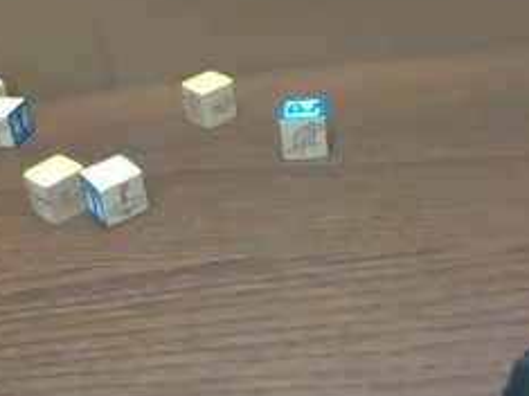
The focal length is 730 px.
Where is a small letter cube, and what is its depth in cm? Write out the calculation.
Position in the image: (52, 181)
Edge pixels: (50, 159), (59, 223)
Size in pixels = √((59 − 50)² + (223 − 159)²) = 65 px
Real size ≈ 4.2 cm
Depth = focal length × real size ÷ size in pixels = 730 × 4.2 ÷ 65 = 47.2 cm
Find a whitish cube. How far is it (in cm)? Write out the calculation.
Position in the image: (115, 199)
Edge pixels: (103, 163), (126, 219)
Size in pixels = √((126 − 103)² + (219 − 163)²) = 61 px
Real size ≈ 3.8 cm
Depth = focal length × real size ÷ size in pixels = 730 × 3.8 ÷ 61 = 45.5 cm
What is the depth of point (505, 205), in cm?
40.6
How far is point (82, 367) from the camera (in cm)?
35.3
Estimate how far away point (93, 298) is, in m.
0.40
